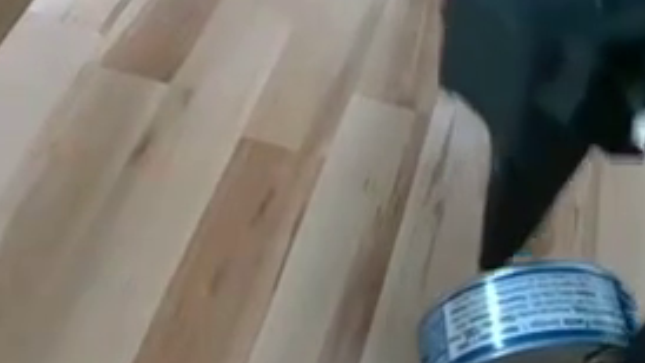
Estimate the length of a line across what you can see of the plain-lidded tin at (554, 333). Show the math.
Real span: about 6.2 cm
Edges: (442, 302), (619, 351)
Span in pixels = sqrt((619 - 442)^2 + (351 - 302)^2) = 184 px
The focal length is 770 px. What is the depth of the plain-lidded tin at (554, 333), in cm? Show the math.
Depth = focal length * real span / span in pixels = 770 * 6.2 / 184 = 25.9 cm
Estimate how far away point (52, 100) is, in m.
0.371
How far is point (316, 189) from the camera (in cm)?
36.8
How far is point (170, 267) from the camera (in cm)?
33.3
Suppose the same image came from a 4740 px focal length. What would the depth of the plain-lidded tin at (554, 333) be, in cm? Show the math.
Depth = focal length * real span / span in pixels = 4740 * 6.2 / 184 = 159.7 cm
